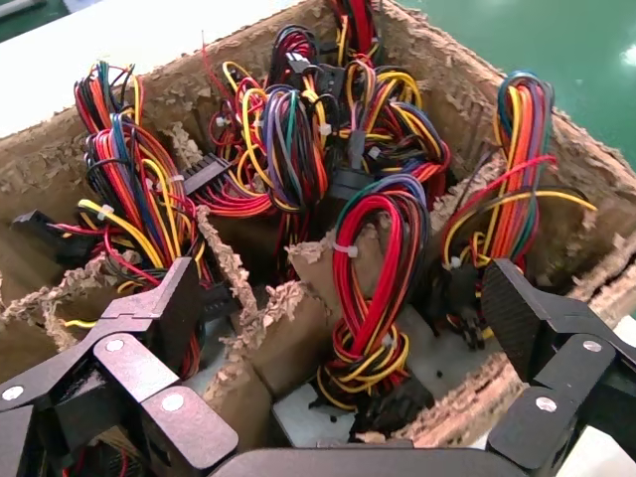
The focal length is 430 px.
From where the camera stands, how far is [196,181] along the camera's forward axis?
0.24 metres

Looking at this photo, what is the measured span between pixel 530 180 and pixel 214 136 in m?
0.20

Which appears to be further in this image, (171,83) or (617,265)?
(171,83)

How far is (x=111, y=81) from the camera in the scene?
0.819ft

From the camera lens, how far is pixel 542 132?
0.634 feet

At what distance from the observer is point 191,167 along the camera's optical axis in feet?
0.83

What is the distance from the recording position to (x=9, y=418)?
7.6cm

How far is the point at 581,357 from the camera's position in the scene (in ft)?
0.30

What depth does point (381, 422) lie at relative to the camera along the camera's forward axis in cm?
21.2

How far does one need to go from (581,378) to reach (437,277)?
0.15m

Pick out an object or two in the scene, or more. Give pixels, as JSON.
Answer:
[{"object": "red coil", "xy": [375, 288]}]

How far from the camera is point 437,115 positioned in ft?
0.94

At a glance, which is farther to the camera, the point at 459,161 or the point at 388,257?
the point at 459,161

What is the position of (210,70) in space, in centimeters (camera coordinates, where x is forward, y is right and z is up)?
(28.0, -7.0, 10.9)

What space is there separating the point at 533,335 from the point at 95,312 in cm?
21.5

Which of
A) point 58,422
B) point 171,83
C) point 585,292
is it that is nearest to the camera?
point 58,422

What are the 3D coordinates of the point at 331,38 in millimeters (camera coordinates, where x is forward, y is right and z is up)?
(310, 10, 143)

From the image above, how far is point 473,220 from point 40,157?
9.97 inches
